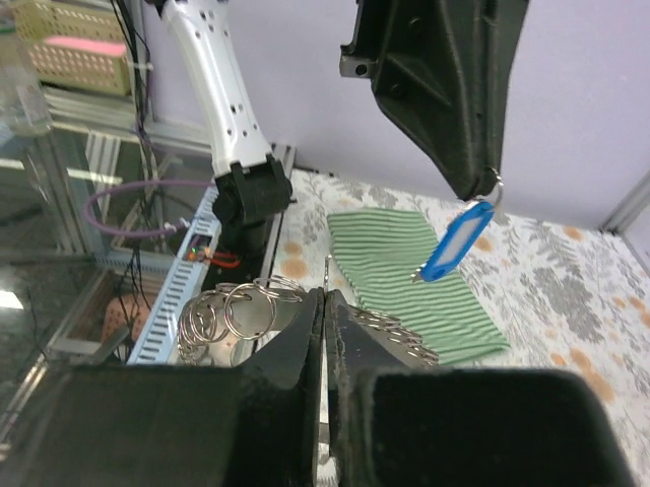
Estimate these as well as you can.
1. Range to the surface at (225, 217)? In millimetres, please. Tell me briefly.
Looks like 493 mm.
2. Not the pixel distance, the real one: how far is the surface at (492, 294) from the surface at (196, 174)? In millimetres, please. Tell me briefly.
About 538 mm.
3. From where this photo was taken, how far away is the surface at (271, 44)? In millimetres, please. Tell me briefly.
Somewhere near 674 mm.
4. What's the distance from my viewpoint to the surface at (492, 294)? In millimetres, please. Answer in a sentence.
The depth is 627 mm.
